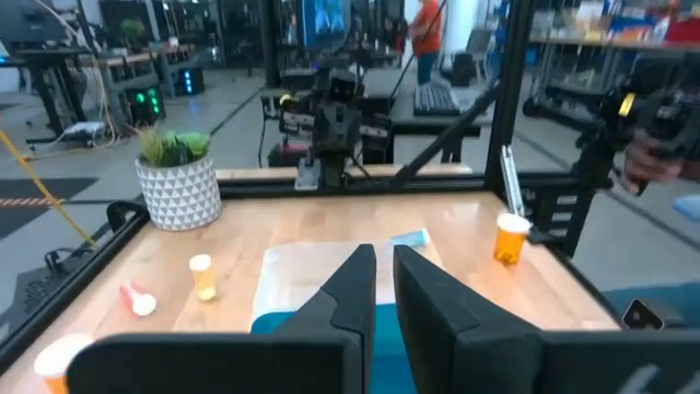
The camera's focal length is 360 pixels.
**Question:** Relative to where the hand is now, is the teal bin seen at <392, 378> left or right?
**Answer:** right

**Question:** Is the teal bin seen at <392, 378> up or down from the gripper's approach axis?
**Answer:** down

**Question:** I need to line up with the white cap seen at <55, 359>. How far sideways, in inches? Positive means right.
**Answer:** -11.2

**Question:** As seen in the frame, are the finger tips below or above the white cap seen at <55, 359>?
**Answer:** above

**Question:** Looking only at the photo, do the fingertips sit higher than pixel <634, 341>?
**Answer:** yes

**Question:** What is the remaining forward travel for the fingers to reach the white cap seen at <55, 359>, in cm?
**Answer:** 15.6

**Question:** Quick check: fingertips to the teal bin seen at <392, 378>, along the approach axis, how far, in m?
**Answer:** 0.193

